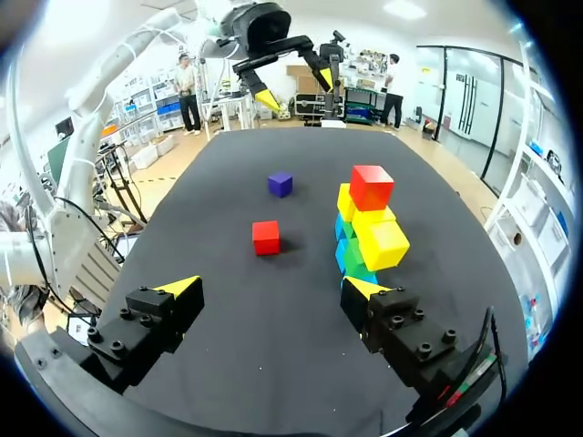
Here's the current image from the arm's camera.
Of point (287, 168) and the red cube at (266, 237), the one in front from the camera's view is the red cube at (266, 237).
Looking through the camera, point (161, 119) is about 355.1 cm away.
The scene depth at point (298, 166) is 41.2 cm.
